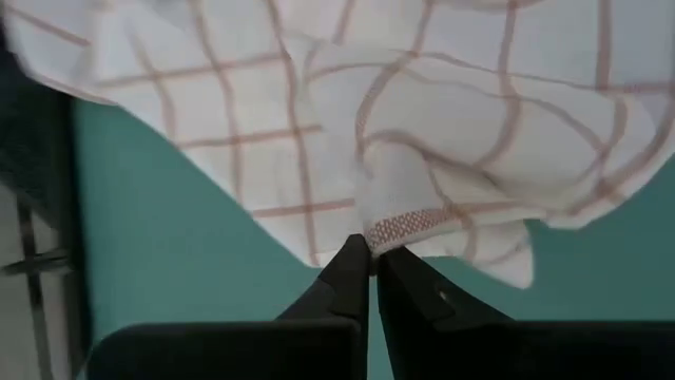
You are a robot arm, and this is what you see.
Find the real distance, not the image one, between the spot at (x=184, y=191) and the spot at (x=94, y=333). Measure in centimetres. 17.8 cm
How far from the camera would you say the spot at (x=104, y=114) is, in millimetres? 319 mm
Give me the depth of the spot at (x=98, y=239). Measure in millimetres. 333 mm
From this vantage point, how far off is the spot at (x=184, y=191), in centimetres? 31.6 cm
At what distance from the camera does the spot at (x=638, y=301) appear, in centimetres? 24.2 cm
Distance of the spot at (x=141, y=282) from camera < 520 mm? yes
